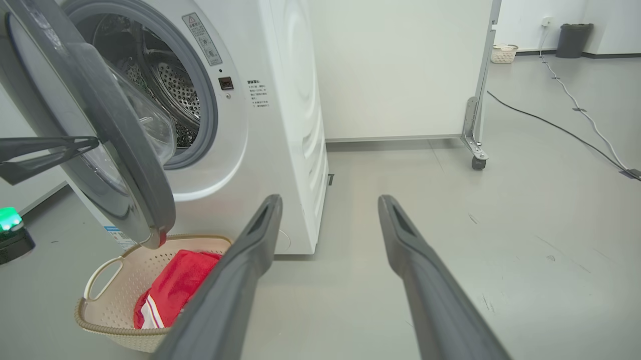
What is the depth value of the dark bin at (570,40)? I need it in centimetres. 188.8 cm
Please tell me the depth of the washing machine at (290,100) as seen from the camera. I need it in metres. 0.476 m
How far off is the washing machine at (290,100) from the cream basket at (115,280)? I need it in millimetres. 562 mm
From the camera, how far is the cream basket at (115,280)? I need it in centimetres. 54.5 cm
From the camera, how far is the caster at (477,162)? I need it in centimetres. 89.7 cm
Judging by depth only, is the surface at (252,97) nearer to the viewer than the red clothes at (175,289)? Yes
